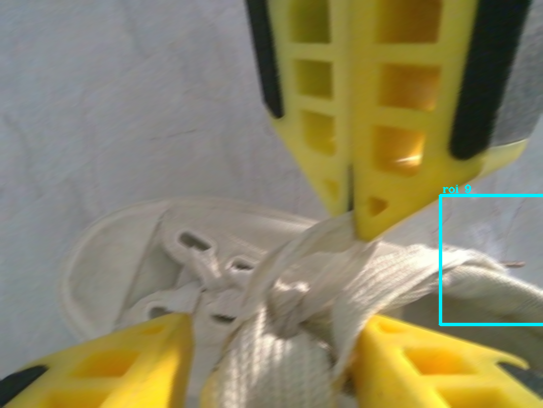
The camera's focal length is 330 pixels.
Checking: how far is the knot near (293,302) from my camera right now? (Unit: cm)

approximately 9.6 cm

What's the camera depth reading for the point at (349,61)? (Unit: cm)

approximately 6.1 cm

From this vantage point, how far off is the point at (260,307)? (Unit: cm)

approximately 8.5 cm

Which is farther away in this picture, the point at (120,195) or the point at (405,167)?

the point at (120,195)

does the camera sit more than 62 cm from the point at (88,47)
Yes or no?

no

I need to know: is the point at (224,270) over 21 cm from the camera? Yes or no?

no

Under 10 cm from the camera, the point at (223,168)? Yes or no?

no

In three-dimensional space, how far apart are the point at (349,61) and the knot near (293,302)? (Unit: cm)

approximately 6.5 cm

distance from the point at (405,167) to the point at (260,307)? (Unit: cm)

approximately 4.8 cm

